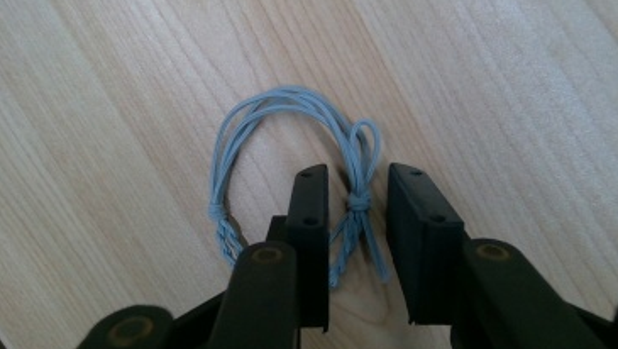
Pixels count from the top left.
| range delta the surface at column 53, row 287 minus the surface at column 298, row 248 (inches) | 2.2 |
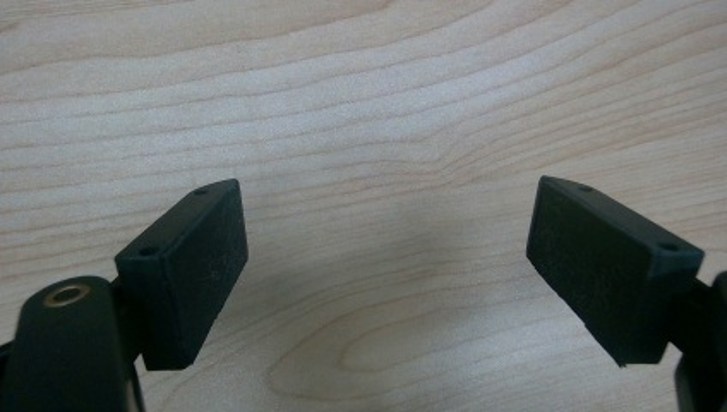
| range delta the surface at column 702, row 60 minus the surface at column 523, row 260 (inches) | 1.0 |
